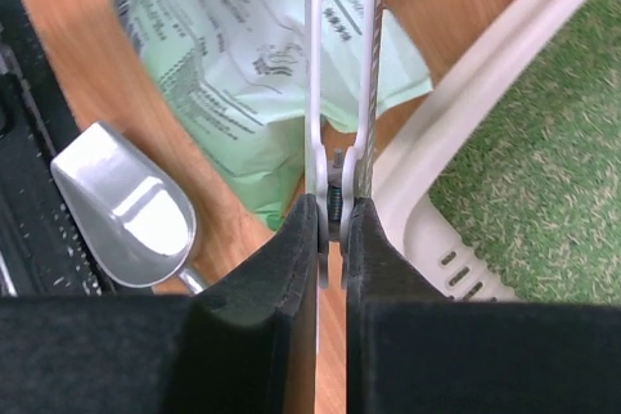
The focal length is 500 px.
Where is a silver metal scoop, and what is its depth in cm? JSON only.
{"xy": [136, 221], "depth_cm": 40.4}
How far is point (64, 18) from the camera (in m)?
0.448
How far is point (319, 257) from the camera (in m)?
0.097
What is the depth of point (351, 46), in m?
0.263
